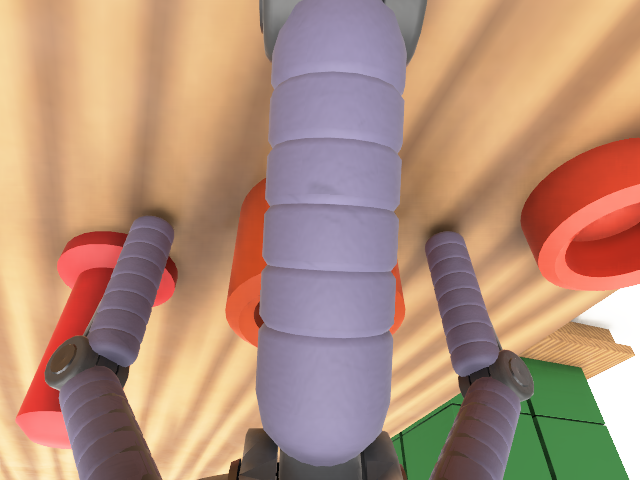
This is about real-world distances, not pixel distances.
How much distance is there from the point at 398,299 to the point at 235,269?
4.6cm

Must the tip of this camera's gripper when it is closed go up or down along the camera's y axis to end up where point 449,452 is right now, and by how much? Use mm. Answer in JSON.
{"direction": "down", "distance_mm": 69}

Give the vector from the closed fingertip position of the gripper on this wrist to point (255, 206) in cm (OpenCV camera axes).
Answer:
(-1.6, 1.1, 0.1)

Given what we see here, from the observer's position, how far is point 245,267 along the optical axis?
11.6cm

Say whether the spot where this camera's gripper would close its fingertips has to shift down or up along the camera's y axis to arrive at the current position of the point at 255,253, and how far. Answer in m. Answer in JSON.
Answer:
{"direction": "down", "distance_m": 0.025}

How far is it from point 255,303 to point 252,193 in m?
0.037

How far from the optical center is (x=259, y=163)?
0.431 feet

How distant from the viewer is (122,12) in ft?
0.322

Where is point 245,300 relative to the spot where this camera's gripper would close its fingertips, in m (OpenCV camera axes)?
(-0.016, 0.037, -0.014)

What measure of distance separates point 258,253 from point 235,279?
0.034 ft

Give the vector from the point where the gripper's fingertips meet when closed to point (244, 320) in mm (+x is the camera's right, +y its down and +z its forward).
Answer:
(-18, 44, -6)

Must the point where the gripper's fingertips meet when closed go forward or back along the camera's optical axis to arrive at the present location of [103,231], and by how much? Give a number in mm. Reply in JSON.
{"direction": "forward", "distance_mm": 24}

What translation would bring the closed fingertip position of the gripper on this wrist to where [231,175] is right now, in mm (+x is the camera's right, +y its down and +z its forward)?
(-24, 1, 5)

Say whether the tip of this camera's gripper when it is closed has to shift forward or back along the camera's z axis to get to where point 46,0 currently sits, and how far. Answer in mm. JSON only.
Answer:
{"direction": "back", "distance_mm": 33}

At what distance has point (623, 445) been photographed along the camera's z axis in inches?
119.33

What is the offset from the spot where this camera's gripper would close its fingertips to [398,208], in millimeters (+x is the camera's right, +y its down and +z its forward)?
(30, 11, 17)

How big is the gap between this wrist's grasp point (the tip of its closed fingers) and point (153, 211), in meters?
0.056

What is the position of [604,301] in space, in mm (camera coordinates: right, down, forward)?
(1070, 231, 1629)

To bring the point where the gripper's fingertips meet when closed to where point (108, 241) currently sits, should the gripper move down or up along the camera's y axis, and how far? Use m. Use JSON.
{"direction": "down", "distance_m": 0.022}

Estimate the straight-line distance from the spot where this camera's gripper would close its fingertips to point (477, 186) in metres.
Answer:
0.055
